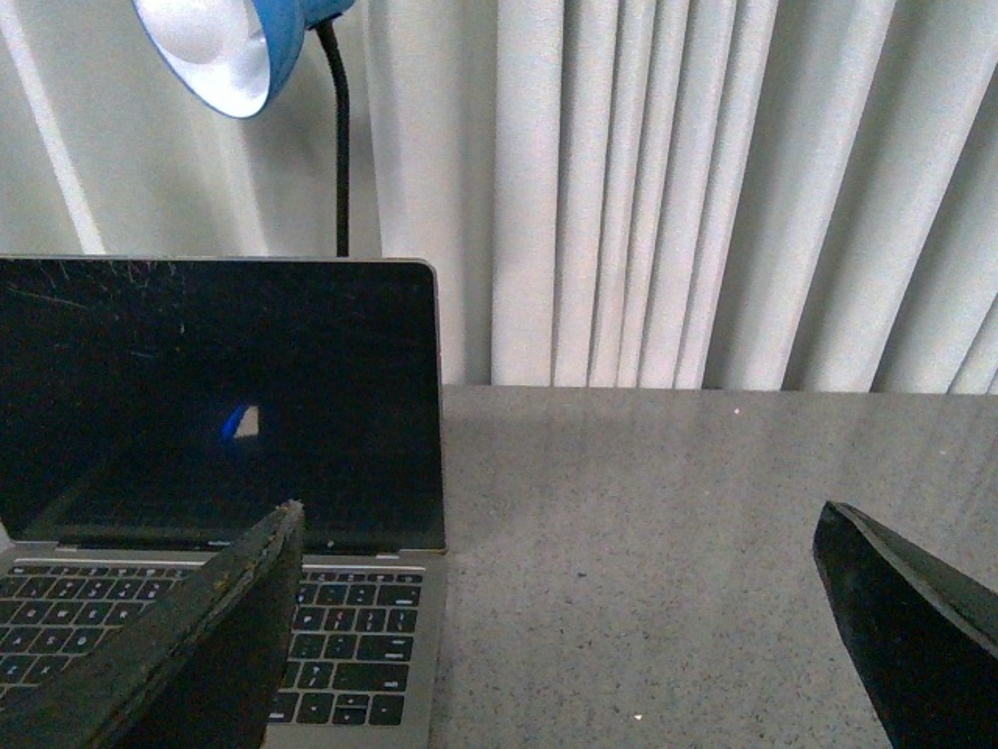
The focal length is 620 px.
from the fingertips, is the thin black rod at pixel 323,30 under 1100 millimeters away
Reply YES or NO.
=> YES
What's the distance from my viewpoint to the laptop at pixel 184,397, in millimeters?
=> 363 millimeters
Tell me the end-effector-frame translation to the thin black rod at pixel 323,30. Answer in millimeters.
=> left: 127 millimeters, up: 67 millimeters, forward: 398 millimeters
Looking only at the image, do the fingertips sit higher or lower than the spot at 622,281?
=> lower
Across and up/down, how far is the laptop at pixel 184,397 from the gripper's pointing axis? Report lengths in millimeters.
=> left: 194 millimeters, down: 120 millimeters
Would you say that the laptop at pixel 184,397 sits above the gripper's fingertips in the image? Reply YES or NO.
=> YES
